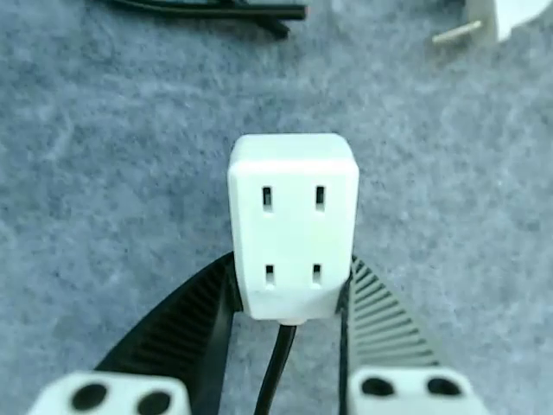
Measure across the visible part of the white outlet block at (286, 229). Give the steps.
Actual size ≈ 3.1 cm
Endpoints: (232, 229), (353, 229)
Size in pixels = 353 - 232 = 121 px
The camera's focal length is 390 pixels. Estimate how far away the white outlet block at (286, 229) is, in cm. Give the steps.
Distance = focal length · actual size / size in pixels = 390 · 3.1 / 121 = 10.0 cm
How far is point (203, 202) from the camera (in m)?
0.128
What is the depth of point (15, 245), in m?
0.137
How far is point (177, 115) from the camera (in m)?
0.118
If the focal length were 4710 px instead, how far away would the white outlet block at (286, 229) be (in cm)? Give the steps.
Distance = focal length · actual size / size in pixels = 4710 · 3.1 / 121 = 120.7 cm
